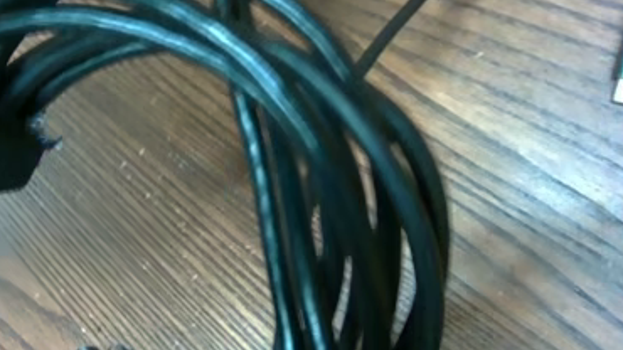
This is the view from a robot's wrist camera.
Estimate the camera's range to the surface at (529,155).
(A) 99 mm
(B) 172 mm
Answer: B
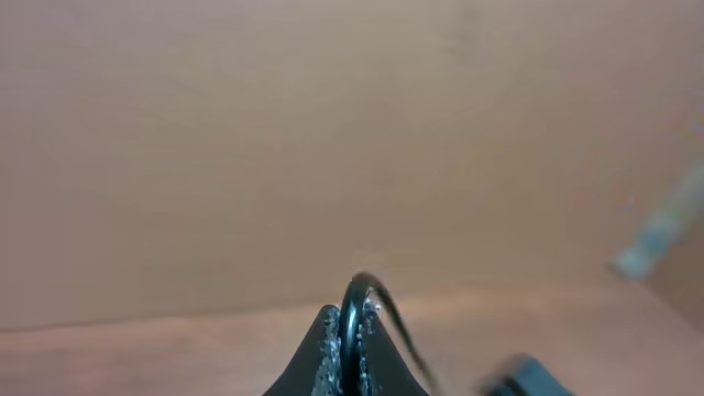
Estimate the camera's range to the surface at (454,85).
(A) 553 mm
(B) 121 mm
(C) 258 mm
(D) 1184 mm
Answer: A
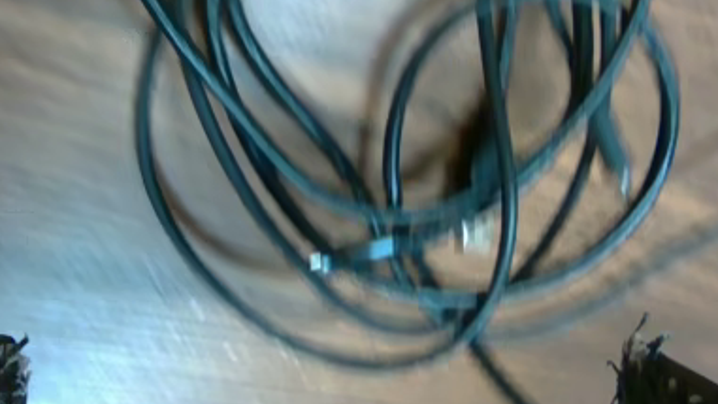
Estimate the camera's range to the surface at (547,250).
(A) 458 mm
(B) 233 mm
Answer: B
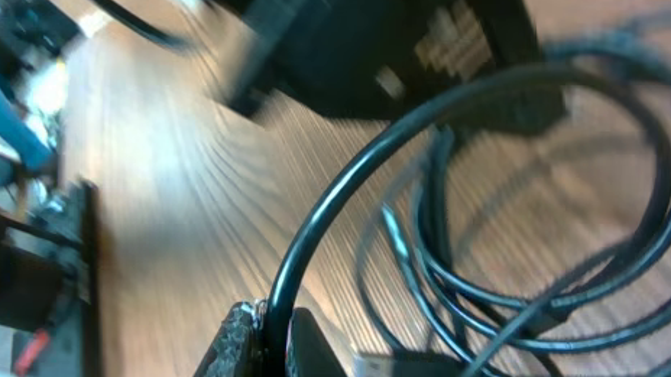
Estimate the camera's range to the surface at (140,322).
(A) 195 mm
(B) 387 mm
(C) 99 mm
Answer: B
